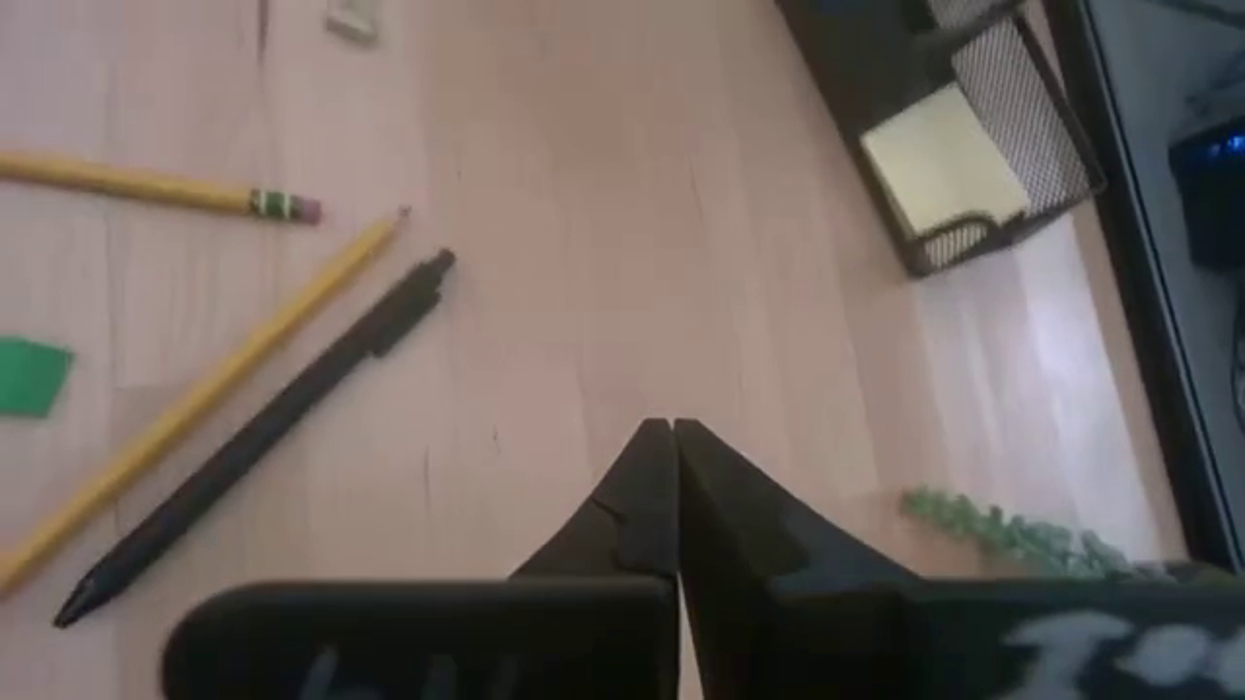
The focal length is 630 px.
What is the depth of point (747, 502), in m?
0.07
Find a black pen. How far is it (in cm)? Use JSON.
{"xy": [413, 294], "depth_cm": 21.1}
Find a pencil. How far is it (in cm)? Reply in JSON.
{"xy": [158, 438], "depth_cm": 17.5}
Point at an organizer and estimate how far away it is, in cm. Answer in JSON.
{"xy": [891, 51], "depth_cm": 28.9}
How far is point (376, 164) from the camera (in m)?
0.22
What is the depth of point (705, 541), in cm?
8.3
